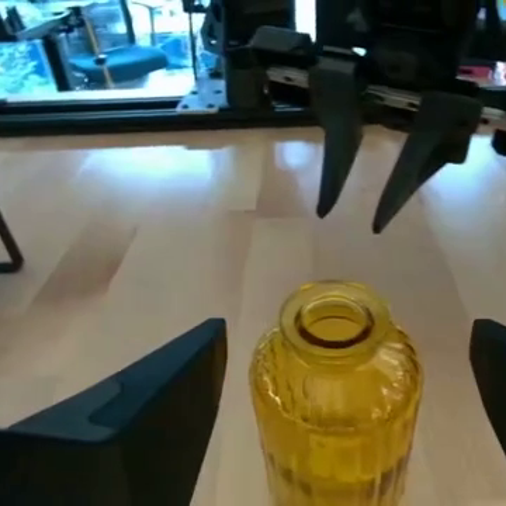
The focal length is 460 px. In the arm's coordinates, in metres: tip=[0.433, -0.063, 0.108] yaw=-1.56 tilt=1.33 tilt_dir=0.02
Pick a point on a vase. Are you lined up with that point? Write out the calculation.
Vase: pixel (335, 380)
Spot straight below the gripper: (344, 392)
Error right in the picture ≈ -0.002 m
Error up in the picture ≈ 0.003 m
Picture right, in the arm's axes = (cos(yaw), sin(yaw)) = (cos(-1.56), sin(-1.56)) = (0.011, -1.000)
Picture up, in the arm's axes = (-sin(yaw), cos(yaw)) = (1.000, 0.011)
Move = error right × picture right + error up × picture up = -0.002 × (0.011, -1.000) + 0.003 × (1.000, 0.011) = (0.003, 0.002) m
Target = tip + move = (0.433, -0.063) + (0.003, 0.002) = (0.436, -0.061) m
Distance to move = √(0.003² + 0.002²) = 0.004 m
Lined up (within 0.02 m)? 0.004 < 0.02, so yes
